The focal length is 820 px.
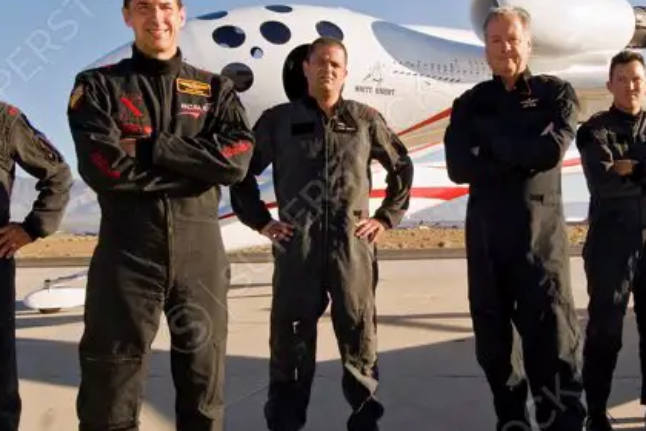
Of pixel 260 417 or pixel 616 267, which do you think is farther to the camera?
pixel 260 417

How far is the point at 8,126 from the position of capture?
11.8 ft

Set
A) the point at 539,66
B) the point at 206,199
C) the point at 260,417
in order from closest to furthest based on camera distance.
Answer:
the point at 206,199, the point at 260,417, the point at 539,66

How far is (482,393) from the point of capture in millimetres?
4979

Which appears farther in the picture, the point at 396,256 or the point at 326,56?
the point at 396,256

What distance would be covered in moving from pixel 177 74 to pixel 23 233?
3.18ft

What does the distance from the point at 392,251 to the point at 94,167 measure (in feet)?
71.4

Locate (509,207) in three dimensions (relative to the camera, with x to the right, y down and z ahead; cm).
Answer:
(76, -3, 324)

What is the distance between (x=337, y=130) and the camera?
12.5ft

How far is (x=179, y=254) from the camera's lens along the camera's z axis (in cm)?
284

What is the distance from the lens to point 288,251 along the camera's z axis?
3787 mm

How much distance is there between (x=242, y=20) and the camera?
8906mm

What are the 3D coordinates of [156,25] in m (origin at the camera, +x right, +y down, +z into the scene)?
(-0.55, -0.64, 2.91)

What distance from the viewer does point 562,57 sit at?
28.2 ft

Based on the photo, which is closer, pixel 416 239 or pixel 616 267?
pixel 616 267

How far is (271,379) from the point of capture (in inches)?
149

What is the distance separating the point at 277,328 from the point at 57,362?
3.63 metres

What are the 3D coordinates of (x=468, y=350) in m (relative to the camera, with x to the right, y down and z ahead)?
(1.19, 1.10, 6.55)

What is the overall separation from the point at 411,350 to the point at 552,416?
363 centimetres

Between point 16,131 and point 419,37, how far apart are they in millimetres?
6932

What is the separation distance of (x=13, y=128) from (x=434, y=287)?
9.04 metres

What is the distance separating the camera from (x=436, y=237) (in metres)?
48.1

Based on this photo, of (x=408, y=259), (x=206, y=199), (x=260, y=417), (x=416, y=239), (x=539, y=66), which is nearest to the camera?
(x=206, y=199)
